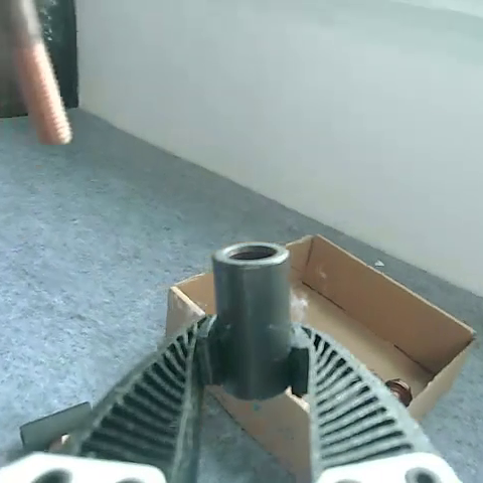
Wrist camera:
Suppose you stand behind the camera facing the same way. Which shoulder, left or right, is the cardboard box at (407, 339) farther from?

left

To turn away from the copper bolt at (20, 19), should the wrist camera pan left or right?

right

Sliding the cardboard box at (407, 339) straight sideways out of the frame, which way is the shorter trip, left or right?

right

